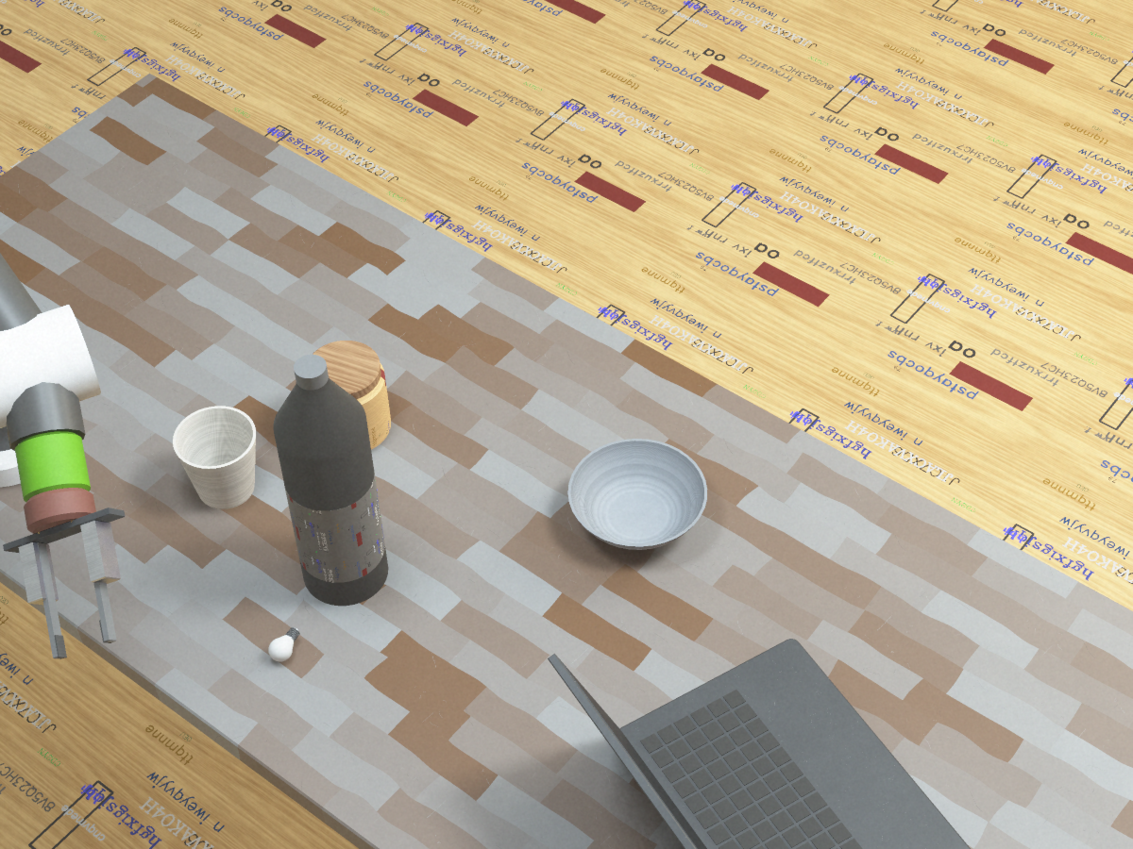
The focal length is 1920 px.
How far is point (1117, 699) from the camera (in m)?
1.864
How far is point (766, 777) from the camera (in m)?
1.799
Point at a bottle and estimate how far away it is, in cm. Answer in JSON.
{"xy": [330, 487], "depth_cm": 181.3}
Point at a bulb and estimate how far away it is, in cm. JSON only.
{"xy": [283, 645], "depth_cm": 189.7}
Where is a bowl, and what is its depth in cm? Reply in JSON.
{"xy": [637, 493], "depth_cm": 203.9}
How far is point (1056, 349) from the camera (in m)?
3.153
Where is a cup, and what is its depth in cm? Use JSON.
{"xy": [215, 448], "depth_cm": 205.9}
